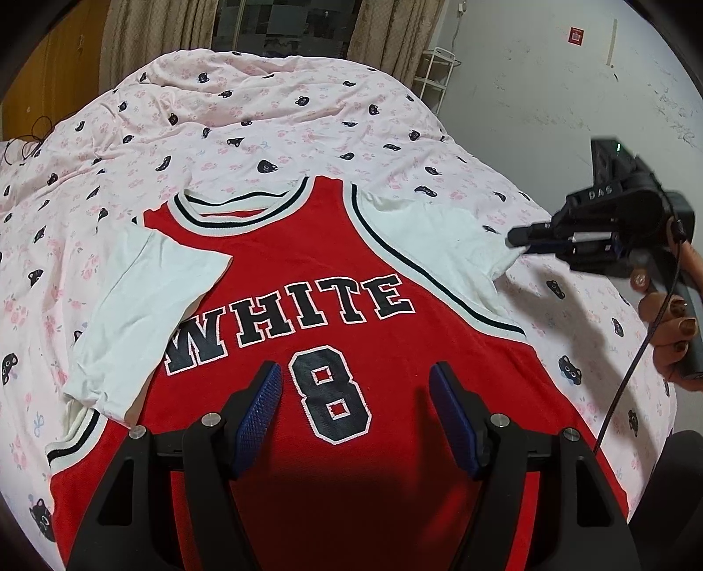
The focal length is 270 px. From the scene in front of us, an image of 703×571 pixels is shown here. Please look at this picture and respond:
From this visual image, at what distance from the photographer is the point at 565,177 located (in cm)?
85.8

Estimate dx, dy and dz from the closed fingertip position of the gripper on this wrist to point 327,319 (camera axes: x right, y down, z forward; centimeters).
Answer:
(-1.4, -2.2, 2.2)

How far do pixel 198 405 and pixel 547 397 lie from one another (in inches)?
8.17

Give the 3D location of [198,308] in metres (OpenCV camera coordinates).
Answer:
(-0.094, 0.007, 0.146)

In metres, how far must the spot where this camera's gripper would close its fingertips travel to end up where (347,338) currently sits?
0.020

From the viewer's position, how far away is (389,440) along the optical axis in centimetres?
11.3

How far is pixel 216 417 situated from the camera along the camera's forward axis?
0.234ft

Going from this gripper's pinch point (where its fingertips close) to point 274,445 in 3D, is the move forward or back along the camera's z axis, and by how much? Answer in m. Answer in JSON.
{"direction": "back", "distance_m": 0.029}

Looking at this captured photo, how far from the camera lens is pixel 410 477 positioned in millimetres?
101

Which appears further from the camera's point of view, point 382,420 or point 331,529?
point 382,420

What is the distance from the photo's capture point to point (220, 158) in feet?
0.995

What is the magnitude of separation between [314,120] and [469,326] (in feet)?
1.712

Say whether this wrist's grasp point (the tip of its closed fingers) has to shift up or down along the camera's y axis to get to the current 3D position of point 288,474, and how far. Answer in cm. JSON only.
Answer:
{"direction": "down", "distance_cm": 4.0}

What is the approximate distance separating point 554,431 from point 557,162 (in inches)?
52.22

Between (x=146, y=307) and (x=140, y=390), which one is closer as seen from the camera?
(x=140, y=390)

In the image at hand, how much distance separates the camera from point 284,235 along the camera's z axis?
0.203 meters

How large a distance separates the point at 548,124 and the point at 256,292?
4.845 ft

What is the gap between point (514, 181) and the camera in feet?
3.703

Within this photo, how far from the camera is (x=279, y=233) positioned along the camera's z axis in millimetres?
203

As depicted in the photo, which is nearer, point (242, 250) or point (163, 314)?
point (163, 314)

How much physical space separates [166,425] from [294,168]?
0.308 meters

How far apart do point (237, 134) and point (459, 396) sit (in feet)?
1.631

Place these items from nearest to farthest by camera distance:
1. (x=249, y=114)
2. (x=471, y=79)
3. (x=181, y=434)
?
(x=181, y=434), (x=249, y=114), (x=471, y=79)

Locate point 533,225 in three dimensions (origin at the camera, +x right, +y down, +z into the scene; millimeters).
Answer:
(152, -60, 185)

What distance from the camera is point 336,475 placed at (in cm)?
9.7

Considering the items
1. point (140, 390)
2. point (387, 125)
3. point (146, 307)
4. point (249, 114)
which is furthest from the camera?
point (387, 125)

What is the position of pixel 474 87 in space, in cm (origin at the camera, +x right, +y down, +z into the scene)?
(75.5, -130.0, 116.6)
